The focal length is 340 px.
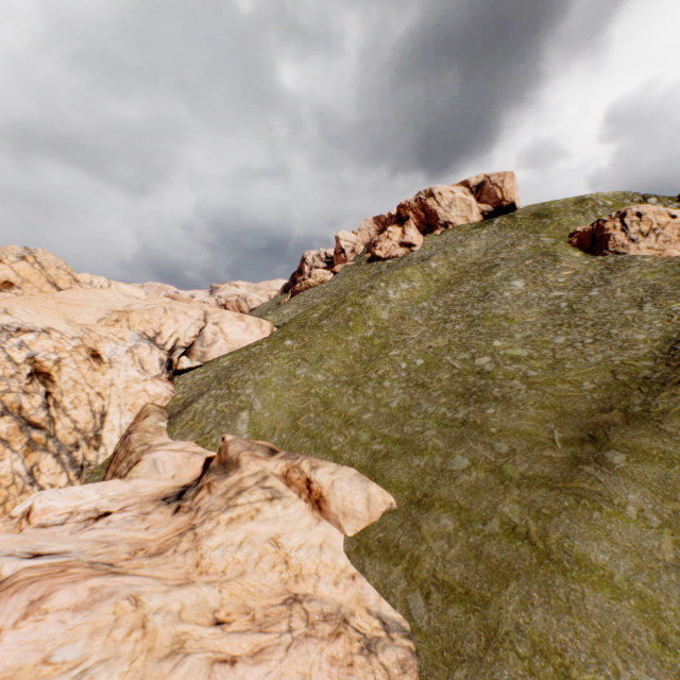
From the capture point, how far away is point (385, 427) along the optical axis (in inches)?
942

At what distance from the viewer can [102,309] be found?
122ft

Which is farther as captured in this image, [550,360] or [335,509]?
[550,360]

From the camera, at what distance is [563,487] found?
550 inches

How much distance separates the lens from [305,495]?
55.7 ft

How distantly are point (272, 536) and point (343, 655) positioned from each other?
231 inches

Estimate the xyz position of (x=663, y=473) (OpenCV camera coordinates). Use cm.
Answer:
(1256, 518, 1320)

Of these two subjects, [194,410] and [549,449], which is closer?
[549,449]

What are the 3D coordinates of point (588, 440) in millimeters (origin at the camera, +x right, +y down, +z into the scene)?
(11607, 4697, 15906)

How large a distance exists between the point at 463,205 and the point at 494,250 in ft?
78.6

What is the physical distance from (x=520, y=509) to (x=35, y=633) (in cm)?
1523

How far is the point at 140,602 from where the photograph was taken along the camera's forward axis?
8391 mm

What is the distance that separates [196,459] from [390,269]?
181 feet

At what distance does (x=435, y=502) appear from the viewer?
51.3ft

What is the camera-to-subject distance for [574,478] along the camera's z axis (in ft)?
46.4

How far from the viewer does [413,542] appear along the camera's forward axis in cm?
1383

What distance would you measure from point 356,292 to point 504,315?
63.0 ft

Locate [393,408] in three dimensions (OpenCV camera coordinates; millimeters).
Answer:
(4106, 5244, 26016)

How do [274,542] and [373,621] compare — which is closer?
[373,621]

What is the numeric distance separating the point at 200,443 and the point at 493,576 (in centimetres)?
2037

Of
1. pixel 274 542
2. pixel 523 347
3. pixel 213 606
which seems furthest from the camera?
pixel 523 347

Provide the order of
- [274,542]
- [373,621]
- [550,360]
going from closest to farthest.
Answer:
[373,621] < [274,542] < [550,360]

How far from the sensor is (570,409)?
19.2 metres
